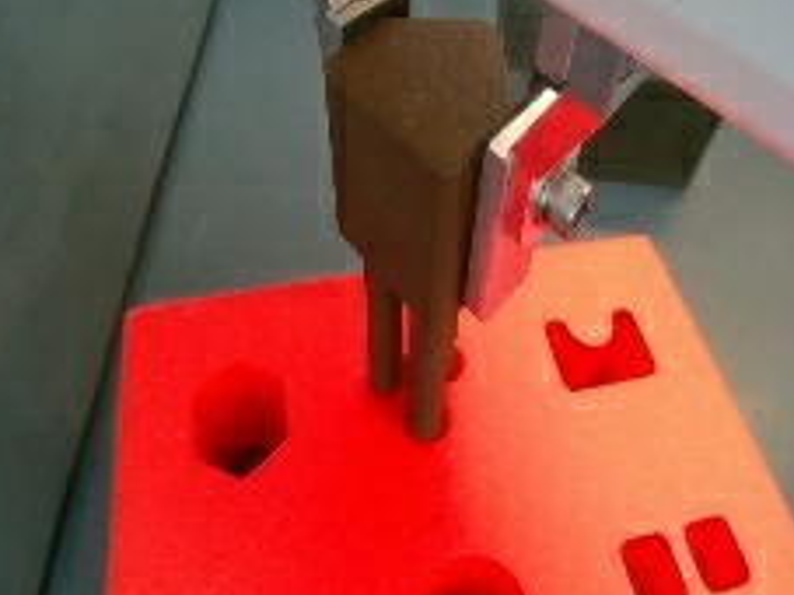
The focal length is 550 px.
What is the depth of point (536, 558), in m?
0.18
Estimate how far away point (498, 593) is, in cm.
18.3
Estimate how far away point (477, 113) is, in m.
0.12
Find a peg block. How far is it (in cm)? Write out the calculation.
Position in the image: (292, 544)
Edges: (117, 505), (785, 505)
Size in the image = 785 - 117 = 668 px
Actual size ~ 23.0 cm
Depth = focal length * actual size / size in the image = 550 * 23.0 / 668 = 18.9 cm
